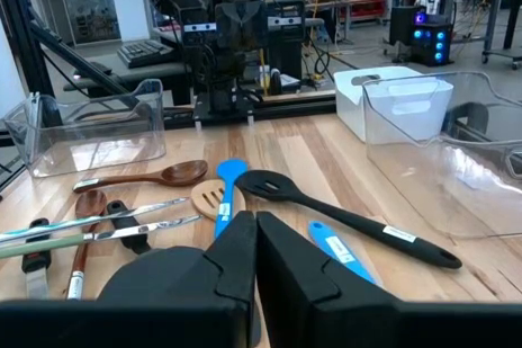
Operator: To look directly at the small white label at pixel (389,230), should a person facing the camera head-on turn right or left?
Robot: left
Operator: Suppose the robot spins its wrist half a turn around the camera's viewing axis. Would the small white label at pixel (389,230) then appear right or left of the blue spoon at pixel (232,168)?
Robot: left
